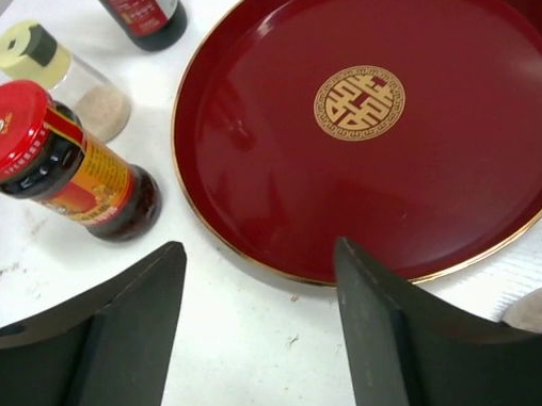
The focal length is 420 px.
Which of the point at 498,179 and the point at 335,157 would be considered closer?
the point at 498,179

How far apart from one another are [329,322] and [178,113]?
0.206 m

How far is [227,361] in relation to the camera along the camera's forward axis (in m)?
0.283

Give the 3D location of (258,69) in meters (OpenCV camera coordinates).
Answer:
(-0.011, -0.119, 0.371)

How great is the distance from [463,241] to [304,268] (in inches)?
4.05

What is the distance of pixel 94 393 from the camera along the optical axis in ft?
0.247

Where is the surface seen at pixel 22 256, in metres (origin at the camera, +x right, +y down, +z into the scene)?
(-0.220, 0.047, 0.371)

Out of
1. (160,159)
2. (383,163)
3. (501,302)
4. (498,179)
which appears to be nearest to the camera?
(501,302)

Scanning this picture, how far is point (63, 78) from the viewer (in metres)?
0.333

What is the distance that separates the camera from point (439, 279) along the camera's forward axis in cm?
26.5

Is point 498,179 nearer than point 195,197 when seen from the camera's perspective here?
Yes

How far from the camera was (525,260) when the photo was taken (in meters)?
0.255

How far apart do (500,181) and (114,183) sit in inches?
10.24

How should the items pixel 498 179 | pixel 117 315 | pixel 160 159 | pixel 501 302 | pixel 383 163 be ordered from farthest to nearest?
1. pixel 160 159
2. pixel 383 163
3. pixel 498 179
4. pixel 501 302
5. pixel 117 315

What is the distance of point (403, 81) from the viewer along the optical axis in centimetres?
32.4

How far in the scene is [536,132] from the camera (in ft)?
0.911

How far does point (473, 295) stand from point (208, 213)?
0.609 feet

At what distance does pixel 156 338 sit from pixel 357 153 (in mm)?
231

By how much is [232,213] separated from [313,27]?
0.187m

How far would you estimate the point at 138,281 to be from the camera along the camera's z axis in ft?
0.336

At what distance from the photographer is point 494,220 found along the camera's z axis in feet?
0.864

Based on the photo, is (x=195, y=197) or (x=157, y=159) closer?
(x=195, y=197)

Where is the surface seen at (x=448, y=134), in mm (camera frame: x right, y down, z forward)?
(126, -49, 296)
